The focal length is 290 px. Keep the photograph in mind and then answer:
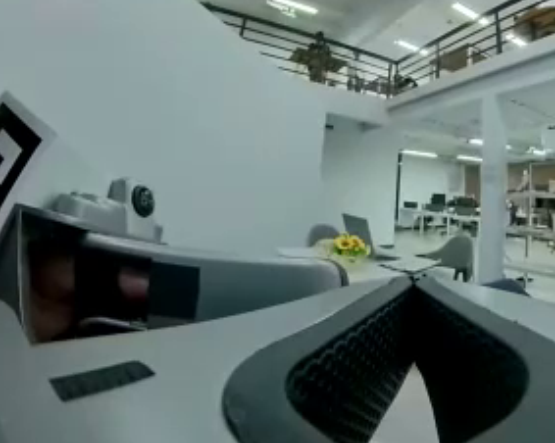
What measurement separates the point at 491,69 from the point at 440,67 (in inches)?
56.37

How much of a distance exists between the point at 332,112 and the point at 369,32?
105.19 inches

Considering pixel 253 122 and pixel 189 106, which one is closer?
pixel 189 106

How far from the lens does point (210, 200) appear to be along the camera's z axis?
2.382 meters

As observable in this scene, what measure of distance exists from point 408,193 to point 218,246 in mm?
5155

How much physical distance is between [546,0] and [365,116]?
3254 mm

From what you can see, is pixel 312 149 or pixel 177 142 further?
pixel 312 149

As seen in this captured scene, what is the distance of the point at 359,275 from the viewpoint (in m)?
1.383

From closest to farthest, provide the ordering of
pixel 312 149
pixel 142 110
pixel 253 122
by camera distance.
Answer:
pixel 142 110, pixel 253 122, pixel 312 149

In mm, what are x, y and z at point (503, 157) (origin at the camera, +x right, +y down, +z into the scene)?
(2363, -580, 2506)

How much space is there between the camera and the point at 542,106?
2836mm

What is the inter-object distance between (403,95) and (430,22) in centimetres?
281.3

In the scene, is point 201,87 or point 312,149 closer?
point 201,87

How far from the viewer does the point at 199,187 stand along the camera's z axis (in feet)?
7.539

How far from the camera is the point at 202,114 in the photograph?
2216 mm

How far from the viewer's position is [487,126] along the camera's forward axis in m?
2.584

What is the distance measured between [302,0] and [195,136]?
5.840 m

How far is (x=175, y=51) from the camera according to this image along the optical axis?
194.2 centimetres

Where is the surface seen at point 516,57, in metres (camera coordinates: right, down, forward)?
(2.280, -1.573, 1.951)

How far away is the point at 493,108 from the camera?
2468 millimetres

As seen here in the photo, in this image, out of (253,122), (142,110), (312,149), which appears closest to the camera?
(142,110)

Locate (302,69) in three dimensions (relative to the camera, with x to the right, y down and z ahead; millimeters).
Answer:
(273, -2432, 4543)

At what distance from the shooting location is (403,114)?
13.951 feet
